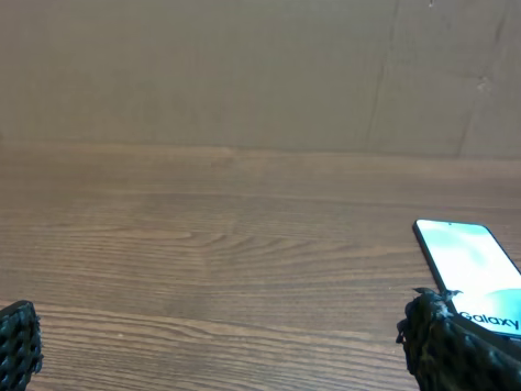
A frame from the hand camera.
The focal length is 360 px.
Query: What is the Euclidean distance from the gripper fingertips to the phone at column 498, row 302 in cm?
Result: About 32.6 cm from the phone at column 498, row 302.
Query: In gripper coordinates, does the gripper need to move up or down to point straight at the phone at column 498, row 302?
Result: It's down in the gripper's frame.
